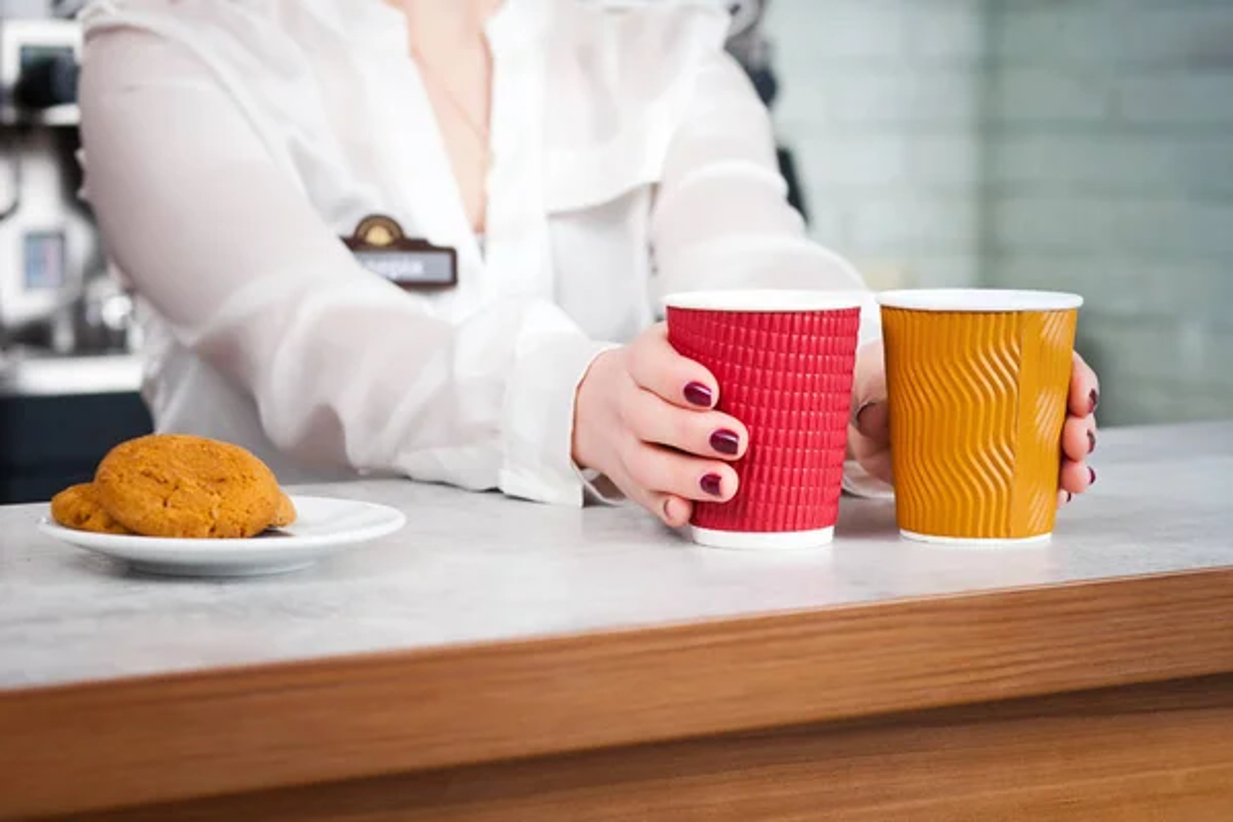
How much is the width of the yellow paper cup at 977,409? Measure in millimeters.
around 76 mm
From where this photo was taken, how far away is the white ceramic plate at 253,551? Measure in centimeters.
around 101.0 cm
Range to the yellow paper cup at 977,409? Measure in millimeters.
around 1089 mm
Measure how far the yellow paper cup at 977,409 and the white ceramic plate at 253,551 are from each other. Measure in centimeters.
around 31.2 cm
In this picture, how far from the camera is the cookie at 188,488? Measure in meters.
around 1.034 m
